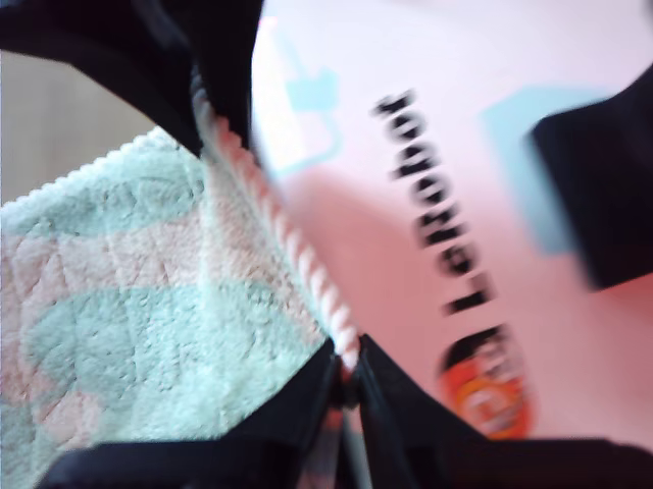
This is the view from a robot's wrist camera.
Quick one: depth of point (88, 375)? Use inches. 7.4
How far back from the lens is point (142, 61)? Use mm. 122
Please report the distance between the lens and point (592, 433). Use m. 0.202
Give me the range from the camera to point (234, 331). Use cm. 18.4
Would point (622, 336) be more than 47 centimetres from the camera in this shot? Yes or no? No
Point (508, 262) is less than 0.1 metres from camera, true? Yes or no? No
